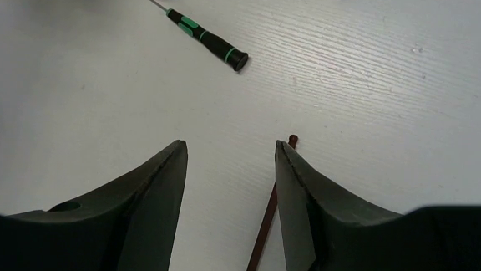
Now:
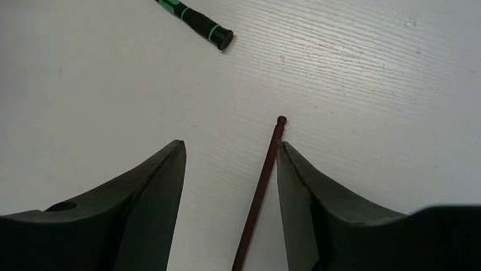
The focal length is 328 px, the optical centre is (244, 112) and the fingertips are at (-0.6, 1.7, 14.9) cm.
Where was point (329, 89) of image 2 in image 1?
[338, 110]
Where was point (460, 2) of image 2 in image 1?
[464, 30]
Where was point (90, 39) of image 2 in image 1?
[112, 58]
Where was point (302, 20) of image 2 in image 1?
[314, 44]
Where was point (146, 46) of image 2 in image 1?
[165, 66]
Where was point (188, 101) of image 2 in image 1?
[204, 119]
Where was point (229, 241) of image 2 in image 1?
[242, 253]
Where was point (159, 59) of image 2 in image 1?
[177, 78]
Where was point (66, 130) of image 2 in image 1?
[87, 144]
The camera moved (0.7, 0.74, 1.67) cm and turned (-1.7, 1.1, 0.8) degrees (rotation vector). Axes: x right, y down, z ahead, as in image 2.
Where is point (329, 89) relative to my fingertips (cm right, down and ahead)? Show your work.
Same point in image 1: (338, 110)
Lens distortion: small
Corrected for the turn = (338, 110) rotated by (1.7, -1.1, -0.8) degrees = (331, 99)
Disparity in y = 99 - 89 = 10 px
Pixels from centre = 99 - 112 = -13 px
Depth = (focal length × move down - pixels from centre × move ahead) / disparity = (328 × 0.74 - (-13) × 1.67) / 10 = (242.72 - (-21.71)) / 10 = 264.43 / 10 = 26.4 cm
Right of the camera = (x - centre x) × depth / focal length = (329 - 244) × 26.4 / 328 = 6.8 cm
Down from the camera = (y - centre y) × depth / focal length = (89 - 112) × 26.4 / 328 = -1.9 cm
From the fingertips = (right, down, depth) - fingertips = (6.8, -1.9, 26.4) - (-0.6, 1.7, 14.9) = (7.4, -3.6, 11.5) cm
Between the fingers? no
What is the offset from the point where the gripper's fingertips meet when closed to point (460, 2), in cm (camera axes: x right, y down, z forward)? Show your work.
Same point in image 1: (464, 30)
Lens distortion: small
Corrected for the turn = (464, 30) rotated by (1.7, -1.1, -0.8) degrees = (455, 18)
Disparity in y = 18 - 2 = 16 px
Pixels from centre = 18 - 112 = -94 px
Depth = (focal length × move down - pixels from centre × move ahead) / disparity = (328 × 0.74 - (-94) × 1.67) / 16 = (242.72 - (-156.98)) / 16 = 399.7 / 16 = 25.0 cm
Right of the camera ≈ 16.7 cm
Down from the camera ≈ -8.6 cm
From the fingertips = (right, down, depth) - fingertips = (16.7, -8.6, 25.0) - (-0.6, 1.7, 14.9) = (17.3, -10.3, 10.1) cm
Between the fingers? no
